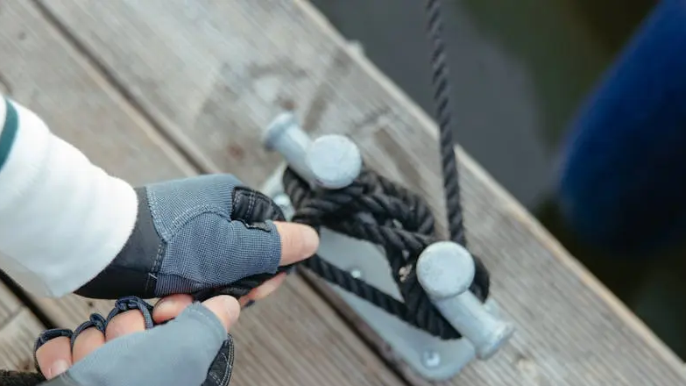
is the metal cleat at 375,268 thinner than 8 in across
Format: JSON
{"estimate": true}
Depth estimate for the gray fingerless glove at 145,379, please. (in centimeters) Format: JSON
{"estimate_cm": 59.9}
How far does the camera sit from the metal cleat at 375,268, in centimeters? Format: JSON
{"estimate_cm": 76.7}
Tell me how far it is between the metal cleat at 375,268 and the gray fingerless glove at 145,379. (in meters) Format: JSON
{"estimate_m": 0.234}
